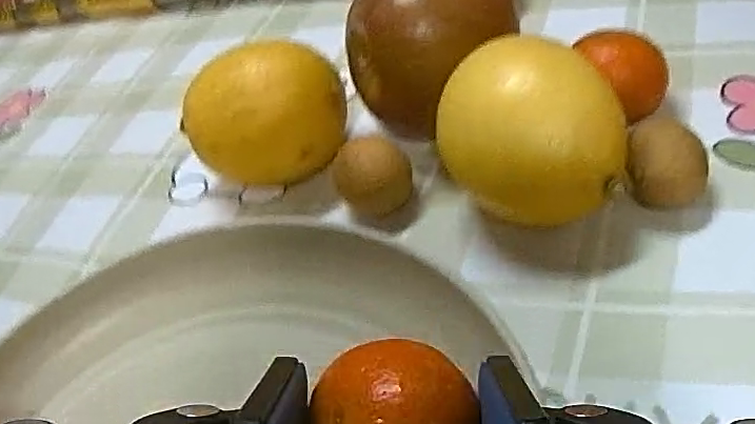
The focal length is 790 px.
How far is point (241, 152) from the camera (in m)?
0.280
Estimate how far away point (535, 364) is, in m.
0.212
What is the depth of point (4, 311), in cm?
30.1
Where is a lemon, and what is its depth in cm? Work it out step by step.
Position in the image: (267, 105)
Edge pixels: (182, 113), (345, 113)
Apparent size = 345 − 182 = 163 px
Real size ≈ 6.1 cm
Depth = focal length × real size ÷ apparent size = 790 × 6.1 ÷ 163 = 29.6 cm
